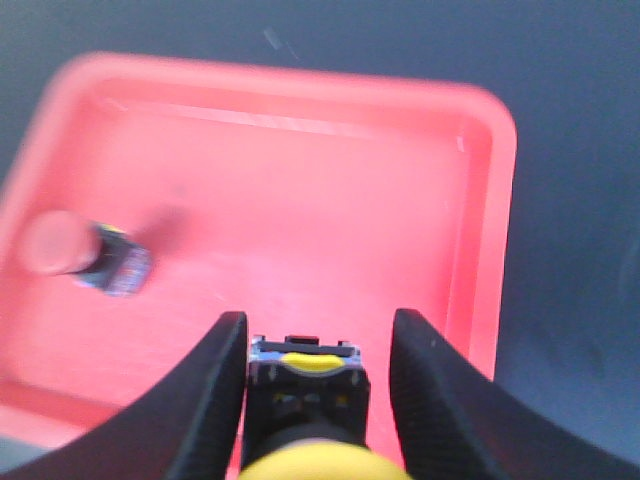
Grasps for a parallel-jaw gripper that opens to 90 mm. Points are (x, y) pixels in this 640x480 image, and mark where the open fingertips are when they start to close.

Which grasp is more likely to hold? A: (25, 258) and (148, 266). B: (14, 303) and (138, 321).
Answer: A

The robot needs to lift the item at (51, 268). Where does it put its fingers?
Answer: [[61, 300], [113, 210]]

